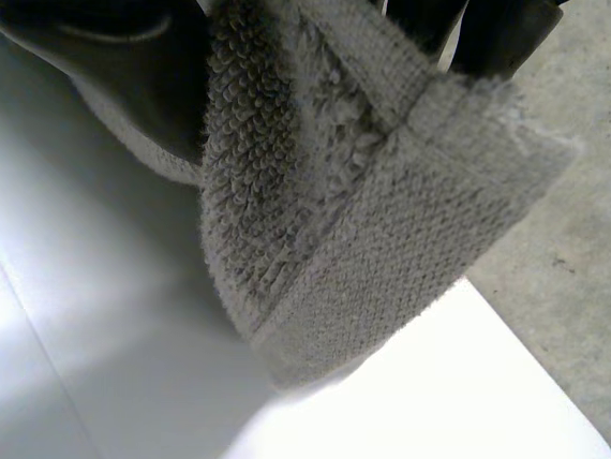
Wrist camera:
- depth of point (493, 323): 57 cm
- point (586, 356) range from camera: 55 cm
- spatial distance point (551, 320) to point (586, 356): 6 cm
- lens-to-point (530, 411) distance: 48 cm
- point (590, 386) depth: 56 cm
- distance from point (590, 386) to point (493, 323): 14 cm
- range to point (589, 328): 55 cm
